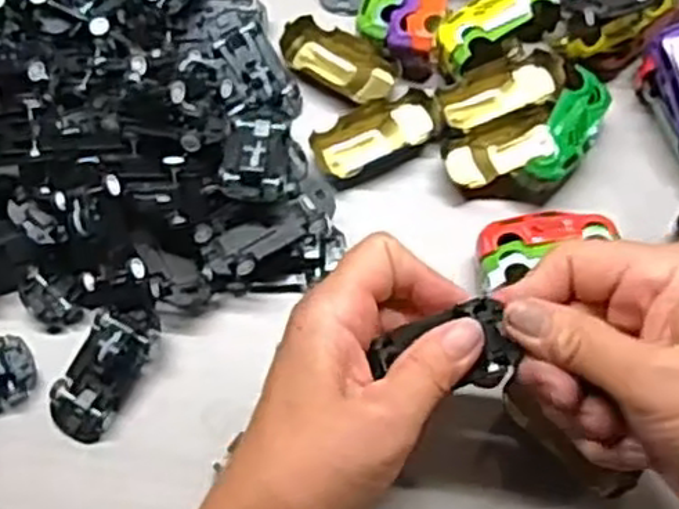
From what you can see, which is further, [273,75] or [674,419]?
[273,75]

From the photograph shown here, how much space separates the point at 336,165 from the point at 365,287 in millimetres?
131

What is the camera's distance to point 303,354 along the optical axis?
313 millimetres

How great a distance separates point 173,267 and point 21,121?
0.094 m

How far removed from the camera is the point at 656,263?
322 mm

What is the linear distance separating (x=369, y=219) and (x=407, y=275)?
3.91 inches

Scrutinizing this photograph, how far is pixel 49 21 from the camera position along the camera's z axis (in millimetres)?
452

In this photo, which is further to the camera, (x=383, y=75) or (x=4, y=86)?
(x=383, y=75)

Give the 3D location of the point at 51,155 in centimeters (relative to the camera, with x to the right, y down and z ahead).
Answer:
(-12.9, -4.4, 38.9)

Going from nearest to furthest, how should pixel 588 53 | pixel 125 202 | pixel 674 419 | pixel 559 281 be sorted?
pixel 674 419 < pixel 559 281 < pixel 125 202 < pixel 588 53

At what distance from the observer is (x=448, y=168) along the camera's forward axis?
1.438ft

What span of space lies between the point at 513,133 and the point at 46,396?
10.16 inches

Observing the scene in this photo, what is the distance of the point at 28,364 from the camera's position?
40.2cm

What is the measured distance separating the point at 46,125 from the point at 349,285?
0.163 m

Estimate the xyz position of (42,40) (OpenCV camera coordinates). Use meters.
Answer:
(-0.153, -0.110, 0.448)

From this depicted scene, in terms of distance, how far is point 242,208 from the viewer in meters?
0.412

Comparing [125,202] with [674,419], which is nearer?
[674,419]

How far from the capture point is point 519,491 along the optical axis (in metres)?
0.388

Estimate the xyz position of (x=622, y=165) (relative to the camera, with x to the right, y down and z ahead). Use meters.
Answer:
(0.139, -0.044, 0.446)

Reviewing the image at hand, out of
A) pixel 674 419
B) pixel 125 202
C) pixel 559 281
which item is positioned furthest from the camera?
pixel 125 202

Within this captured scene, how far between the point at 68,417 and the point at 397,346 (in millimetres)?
157

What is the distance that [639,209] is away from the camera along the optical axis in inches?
17.14

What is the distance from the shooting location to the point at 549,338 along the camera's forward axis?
1.069 ft
